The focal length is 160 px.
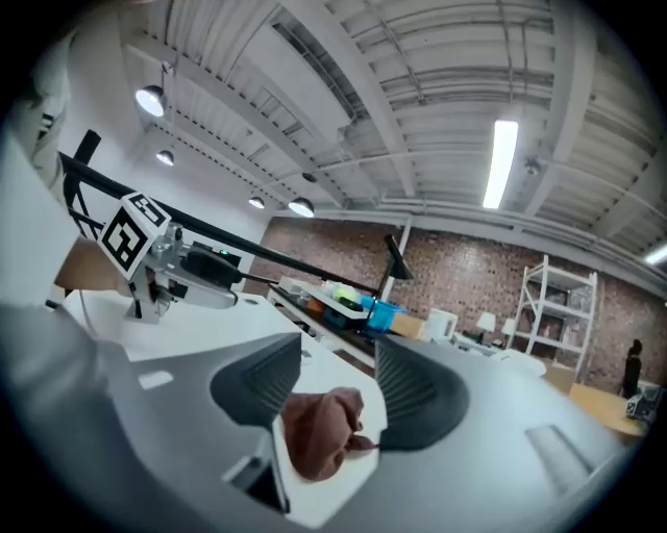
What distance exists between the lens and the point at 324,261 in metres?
3.979

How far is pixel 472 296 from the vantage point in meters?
1.961

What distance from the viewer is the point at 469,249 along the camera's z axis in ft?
7.142

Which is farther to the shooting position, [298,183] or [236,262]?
[236,262]

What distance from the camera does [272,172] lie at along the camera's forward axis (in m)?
4.026

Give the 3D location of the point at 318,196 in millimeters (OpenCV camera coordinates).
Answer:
(-507, -1925, 4545)

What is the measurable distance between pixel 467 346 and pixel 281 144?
406.0cm

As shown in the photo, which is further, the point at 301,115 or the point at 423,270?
the point at 423,270

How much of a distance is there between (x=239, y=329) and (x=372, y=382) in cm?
35.7

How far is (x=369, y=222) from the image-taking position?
3553 millimetres

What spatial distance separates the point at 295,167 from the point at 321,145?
3.933ft

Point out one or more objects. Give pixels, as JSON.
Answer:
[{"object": "cloth", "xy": [318, 432]}]

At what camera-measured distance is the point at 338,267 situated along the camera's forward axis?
12.060 ft

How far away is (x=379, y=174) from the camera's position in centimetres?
268.7

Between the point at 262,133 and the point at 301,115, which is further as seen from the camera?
the point at 262,133

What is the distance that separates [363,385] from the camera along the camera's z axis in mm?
293

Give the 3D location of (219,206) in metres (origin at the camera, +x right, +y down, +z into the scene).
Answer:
(-4.083, -1.882, 4.671)

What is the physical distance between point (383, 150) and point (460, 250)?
2.078 m
